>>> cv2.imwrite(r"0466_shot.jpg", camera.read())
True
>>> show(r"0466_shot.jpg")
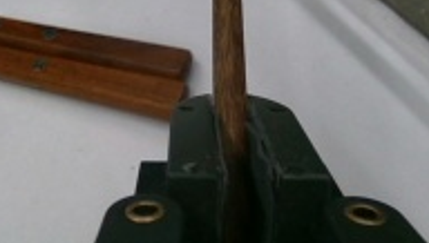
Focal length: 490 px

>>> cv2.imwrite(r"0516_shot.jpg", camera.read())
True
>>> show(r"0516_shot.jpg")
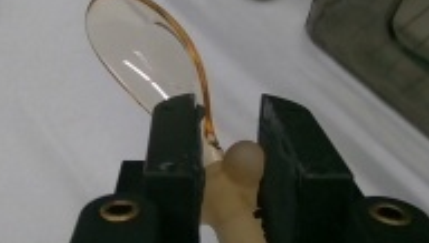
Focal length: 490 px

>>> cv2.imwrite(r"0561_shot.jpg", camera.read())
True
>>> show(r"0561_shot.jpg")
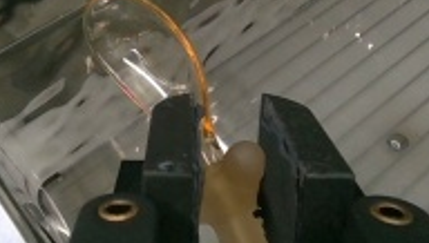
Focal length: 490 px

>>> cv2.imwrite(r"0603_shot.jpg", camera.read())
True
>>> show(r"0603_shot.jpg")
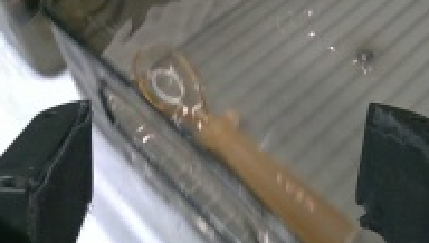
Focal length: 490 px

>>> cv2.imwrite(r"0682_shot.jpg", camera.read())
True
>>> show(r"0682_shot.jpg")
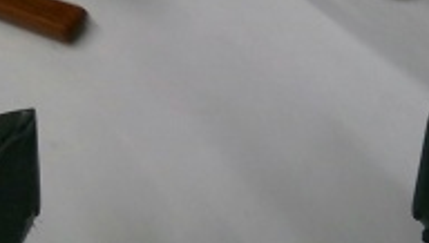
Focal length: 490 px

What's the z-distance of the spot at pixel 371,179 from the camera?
0.161 metres.

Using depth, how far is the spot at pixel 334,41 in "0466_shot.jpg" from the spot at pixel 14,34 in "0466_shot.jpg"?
0.135 metres.

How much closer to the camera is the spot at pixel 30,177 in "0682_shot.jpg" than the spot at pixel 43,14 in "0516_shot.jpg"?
0.132 metres.

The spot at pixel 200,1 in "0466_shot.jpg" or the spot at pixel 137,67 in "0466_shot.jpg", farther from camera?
The spot at pixel 200,1 in "0466_shot.jpg".

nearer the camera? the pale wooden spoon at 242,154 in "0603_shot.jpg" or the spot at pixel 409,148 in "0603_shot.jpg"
The spot at pixel 409,148 in "0603_shot.jpg".

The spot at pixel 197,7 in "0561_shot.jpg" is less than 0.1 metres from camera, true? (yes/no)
No.

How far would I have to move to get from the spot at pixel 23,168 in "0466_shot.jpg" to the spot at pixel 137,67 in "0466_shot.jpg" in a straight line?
0.058 metres.

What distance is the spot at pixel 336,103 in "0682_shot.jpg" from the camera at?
0.179 metres.

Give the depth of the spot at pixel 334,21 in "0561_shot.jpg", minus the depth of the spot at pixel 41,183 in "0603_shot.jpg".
0.161 metres.

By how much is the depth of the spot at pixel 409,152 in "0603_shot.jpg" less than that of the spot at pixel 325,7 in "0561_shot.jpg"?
0.147 metres.

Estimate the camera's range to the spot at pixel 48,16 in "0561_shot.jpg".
0.162 metres.

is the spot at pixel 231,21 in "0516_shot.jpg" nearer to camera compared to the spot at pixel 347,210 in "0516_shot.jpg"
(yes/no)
No.

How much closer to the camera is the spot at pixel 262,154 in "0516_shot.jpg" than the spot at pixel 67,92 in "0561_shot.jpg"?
0.063 metres.

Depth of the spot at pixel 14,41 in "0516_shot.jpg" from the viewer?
0.209 metres.

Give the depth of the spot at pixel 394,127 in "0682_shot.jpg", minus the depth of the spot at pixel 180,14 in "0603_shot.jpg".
-0.075 metres.

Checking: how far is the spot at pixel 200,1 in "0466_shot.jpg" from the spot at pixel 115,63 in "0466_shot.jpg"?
0.055 metres.

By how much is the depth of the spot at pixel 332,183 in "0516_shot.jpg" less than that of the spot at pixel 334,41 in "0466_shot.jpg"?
0.134 metres.

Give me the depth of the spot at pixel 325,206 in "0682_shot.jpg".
0.156 metres.

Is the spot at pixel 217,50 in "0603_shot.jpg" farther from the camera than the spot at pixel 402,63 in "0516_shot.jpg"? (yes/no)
Yes.

